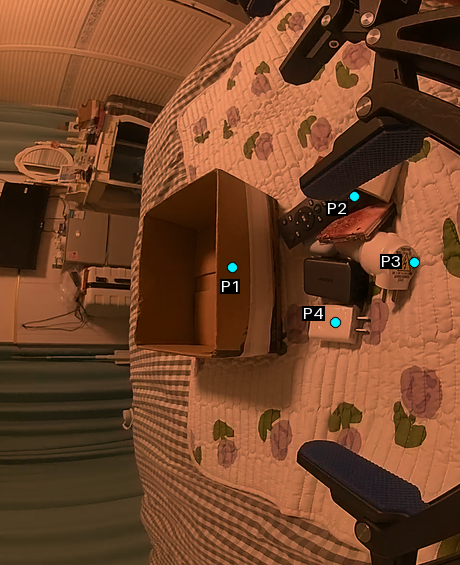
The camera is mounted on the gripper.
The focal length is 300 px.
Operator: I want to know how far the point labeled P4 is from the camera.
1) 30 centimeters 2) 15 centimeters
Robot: 1)
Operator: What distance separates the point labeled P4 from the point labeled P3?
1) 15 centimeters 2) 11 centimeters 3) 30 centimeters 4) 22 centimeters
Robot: 2)
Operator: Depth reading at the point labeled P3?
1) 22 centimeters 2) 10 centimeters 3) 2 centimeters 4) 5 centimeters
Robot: 1)
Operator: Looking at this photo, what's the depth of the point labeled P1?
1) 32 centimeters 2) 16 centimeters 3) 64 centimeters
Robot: 1)
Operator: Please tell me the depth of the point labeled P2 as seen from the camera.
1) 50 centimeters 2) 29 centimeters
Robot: 2)
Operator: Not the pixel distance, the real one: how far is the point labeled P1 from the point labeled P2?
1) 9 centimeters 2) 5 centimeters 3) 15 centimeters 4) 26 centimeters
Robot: 3)
